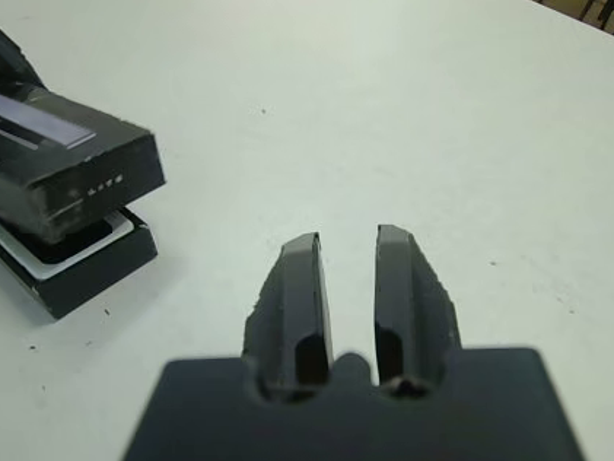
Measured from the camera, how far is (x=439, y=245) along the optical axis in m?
0.239

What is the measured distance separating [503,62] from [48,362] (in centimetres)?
42.7

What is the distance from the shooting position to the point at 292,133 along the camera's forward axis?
301 millimetres

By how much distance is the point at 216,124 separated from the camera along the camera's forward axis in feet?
0.985

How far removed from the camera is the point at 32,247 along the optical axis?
0.625 feet

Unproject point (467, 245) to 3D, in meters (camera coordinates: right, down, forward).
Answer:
(0.092, 0.009, 0.240)

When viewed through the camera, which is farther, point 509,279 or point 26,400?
point 509,279

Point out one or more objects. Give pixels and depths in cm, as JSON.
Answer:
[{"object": "box", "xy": [76, 274], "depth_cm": 18.9}, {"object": "lid", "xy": [26, 152], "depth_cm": 18.1}]

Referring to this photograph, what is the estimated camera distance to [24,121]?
20.0 cm

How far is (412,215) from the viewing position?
254mm

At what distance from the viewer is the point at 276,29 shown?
0.404 metres

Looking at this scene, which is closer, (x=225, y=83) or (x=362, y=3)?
(x=225, y=83)

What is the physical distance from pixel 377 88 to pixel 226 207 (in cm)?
17.7

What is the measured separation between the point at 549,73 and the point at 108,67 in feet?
1.243

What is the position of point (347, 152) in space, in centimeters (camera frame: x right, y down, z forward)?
(2.7, -5.2, 29.1)

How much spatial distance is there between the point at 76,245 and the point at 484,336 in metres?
0.187

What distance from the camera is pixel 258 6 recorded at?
433mm

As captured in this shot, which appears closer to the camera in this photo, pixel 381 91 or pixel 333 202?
pixel 333 202
